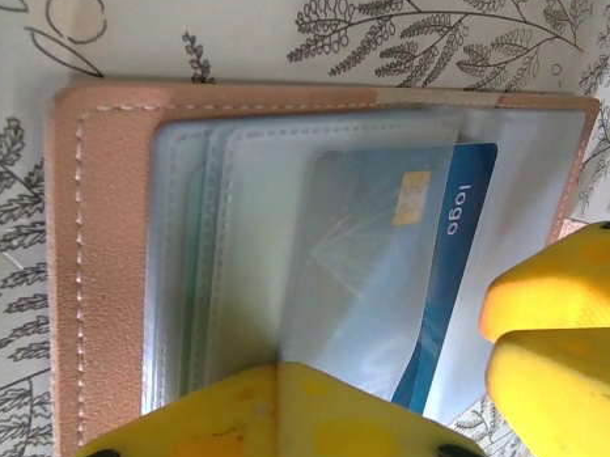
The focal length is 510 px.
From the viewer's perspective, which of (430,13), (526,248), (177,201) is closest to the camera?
(177,201)

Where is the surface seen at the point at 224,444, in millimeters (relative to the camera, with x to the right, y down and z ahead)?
(-11, 28, 67)

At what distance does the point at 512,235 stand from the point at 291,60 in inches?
3.91

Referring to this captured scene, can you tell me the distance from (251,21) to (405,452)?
64mm

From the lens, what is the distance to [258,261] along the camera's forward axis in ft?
0.278

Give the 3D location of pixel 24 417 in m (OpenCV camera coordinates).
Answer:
(-0.043, 0.029, 0.077)

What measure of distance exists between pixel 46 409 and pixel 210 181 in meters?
0.045

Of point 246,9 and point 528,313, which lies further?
point 528,313

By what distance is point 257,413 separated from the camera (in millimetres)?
74

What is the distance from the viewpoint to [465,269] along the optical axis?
0.456ft

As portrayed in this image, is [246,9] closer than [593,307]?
Yes

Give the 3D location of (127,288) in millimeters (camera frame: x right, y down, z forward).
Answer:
(-27, 9, 75)

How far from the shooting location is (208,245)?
0.078 m

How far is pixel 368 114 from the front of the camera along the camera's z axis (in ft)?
0.306

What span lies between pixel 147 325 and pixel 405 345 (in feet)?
0.227

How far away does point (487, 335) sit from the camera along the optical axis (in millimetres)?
130

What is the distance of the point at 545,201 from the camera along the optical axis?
16.4cm

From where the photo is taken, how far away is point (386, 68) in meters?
0.101

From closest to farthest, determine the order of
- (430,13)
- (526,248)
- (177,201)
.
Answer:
(177,201), (430,13), (526,248)

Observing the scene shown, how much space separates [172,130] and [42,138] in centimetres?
1.7

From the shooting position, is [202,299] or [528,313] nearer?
[202,299]

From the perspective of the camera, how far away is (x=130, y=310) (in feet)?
0.253
